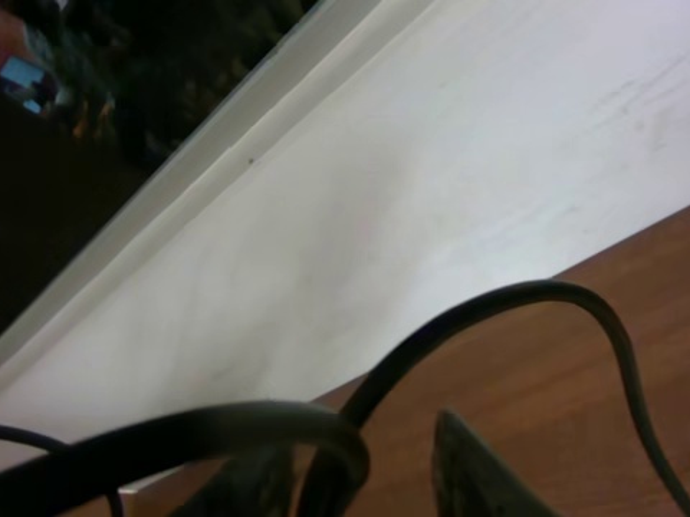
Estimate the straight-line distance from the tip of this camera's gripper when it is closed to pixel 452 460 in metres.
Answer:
0.025

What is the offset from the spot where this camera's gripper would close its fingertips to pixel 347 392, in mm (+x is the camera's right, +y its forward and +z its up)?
(0, 589, -162)

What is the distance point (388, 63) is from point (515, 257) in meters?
0.278

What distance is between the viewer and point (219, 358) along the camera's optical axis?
58.4 centimetres

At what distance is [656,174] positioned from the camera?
16.62 inches

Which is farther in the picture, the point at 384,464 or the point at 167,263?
the point at 384,464

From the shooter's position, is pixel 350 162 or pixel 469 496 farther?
pixel 350 162

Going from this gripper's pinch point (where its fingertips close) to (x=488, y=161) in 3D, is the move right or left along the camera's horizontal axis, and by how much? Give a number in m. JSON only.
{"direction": "right", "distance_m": 0.116}

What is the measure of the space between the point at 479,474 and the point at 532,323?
0.513 m

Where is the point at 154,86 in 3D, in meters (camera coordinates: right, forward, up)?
(-0.894, 2.221, 0.808)

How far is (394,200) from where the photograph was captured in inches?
15.94

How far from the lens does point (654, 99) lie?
35.4 centimetres

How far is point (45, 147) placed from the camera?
4.007ft

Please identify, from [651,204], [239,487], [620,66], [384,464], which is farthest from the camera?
[384,464]

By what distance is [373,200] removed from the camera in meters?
0.402

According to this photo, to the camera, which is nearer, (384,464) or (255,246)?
(255,246)

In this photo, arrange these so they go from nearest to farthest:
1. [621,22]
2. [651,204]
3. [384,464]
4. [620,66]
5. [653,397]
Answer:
1. [621,22]
2. [620,66]
3. [653,397]
4. [651,204]
5. [384,464]

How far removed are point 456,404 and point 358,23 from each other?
43.9 centimetres

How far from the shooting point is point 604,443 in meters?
0.438

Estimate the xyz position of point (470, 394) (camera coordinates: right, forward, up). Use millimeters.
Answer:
(151, 552, -163)

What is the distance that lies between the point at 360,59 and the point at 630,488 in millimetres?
434

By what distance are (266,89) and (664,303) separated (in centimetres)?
42.5

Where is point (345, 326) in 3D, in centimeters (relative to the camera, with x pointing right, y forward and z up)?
(0.2, 56.5, -8.3)

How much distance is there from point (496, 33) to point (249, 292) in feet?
1.066

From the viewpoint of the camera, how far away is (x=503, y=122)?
353mm

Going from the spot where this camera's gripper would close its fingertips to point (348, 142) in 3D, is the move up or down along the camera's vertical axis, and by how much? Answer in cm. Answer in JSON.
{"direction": "up", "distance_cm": 12.2}

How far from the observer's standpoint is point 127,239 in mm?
431
